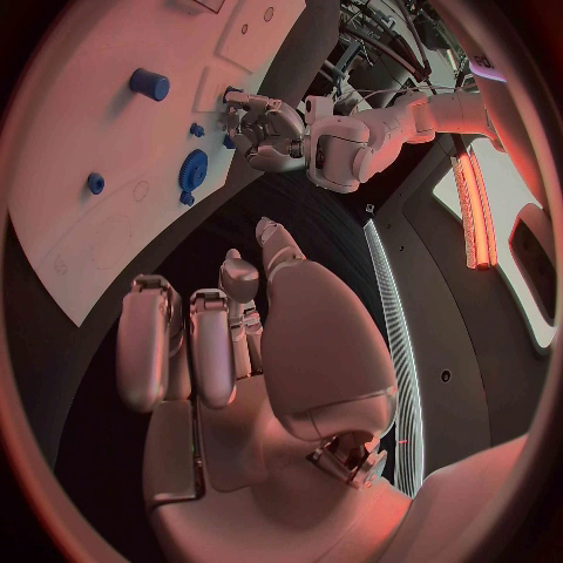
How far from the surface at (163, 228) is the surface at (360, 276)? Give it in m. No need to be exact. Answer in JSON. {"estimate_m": 1.8}
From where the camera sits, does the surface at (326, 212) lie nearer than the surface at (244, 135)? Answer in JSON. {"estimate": false}
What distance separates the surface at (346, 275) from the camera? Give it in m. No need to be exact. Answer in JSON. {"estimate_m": 1.5}
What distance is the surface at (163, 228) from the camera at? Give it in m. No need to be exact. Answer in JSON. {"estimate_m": 0.2}
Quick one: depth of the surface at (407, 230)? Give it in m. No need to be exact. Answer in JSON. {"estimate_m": 1.7}
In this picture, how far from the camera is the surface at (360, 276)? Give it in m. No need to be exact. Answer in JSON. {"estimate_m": 1.7}
